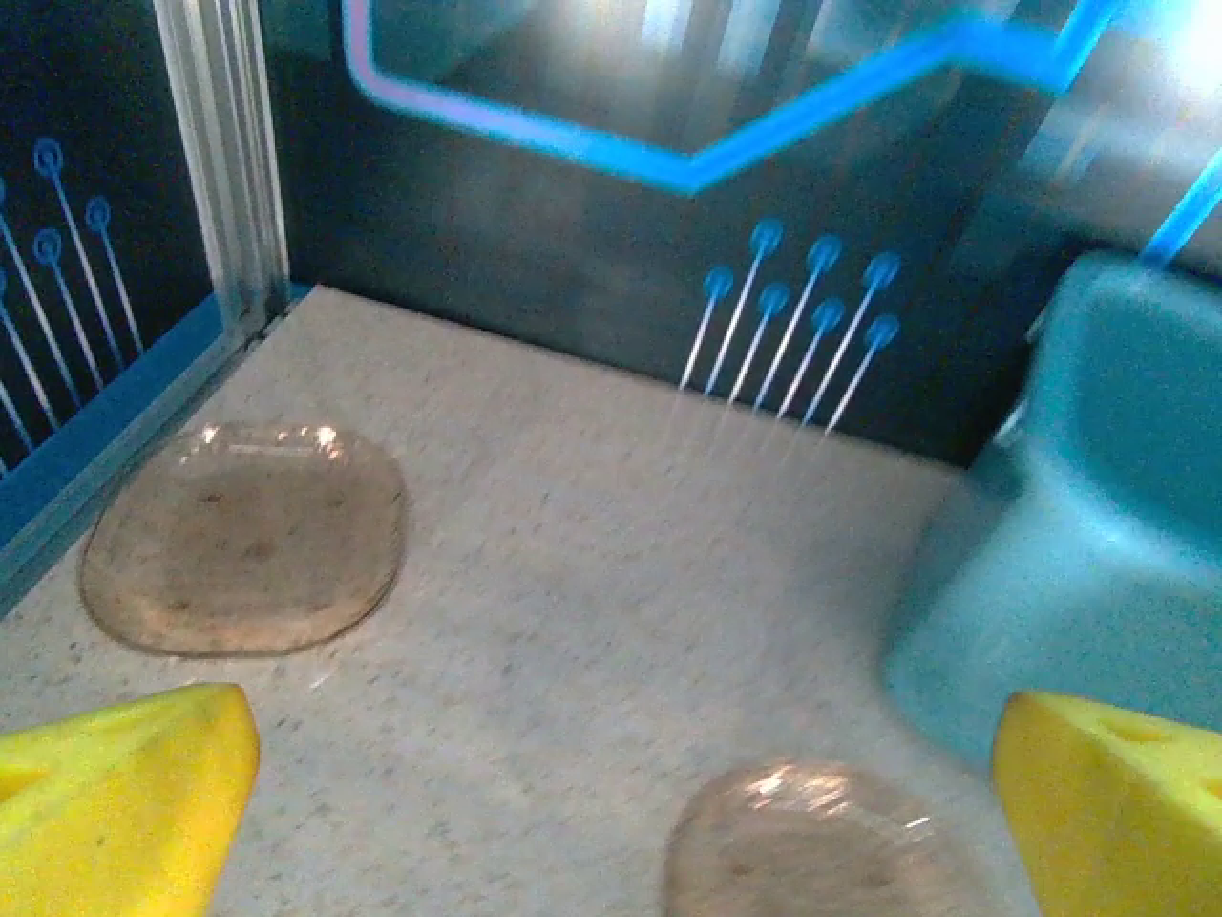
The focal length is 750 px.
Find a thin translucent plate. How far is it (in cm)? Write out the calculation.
Pixel: (252, 539)
Endpoints: (90, 539), (401, 539)
Size in pixels = 401 - 90 = 311 px
Real size ≈ 14.9 cm
Distance = focal length · real size / size in pixels = 750 · 14.9 / 311 = 35.9 cm
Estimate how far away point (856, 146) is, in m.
0.409
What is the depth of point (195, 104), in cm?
43.2
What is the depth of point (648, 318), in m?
0.507
